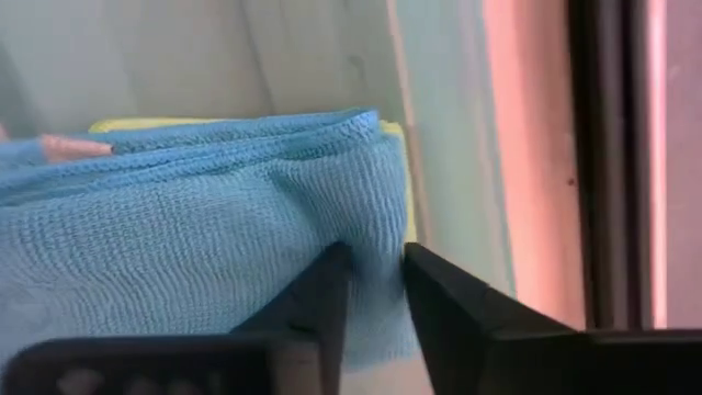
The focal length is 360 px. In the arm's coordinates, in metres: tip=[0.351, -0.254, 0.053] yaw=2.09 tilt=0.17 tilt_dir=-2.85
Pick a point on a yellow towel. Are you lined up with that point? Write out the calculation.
Yellow towel: pixel (123, 124)
Going straight down, the gripper lands at: (383, 254)
Offset right in the picture: about -0.099 m
Offset up in the picture: about 0.038 m
Picture right, in the arm's axes = (cos(yaw), sin(yaw)) = (cos(2.09), sin(2.09)) = (-0.496, 0.868)
Picture up, in the arm's axes = (-sin(yaw), cos(yaw)) = (-0.868, -0.496)
Move = offset right * picture right + offset up * picture up = -0.099 * (-0.496, 0.868) + 0.038 * (-0.868, -0.496) = (0.016, -0.105) m
Goal = tip + move = (0.351, -0.254) + (0.016, -0.105) = (0.367, -0.359) m
Length of the move = sqrt(0.016^2 + (-0.105)^2) = 0.106 m
Lined up (within 0.02 m)? 0.106 >= 0.02, so no
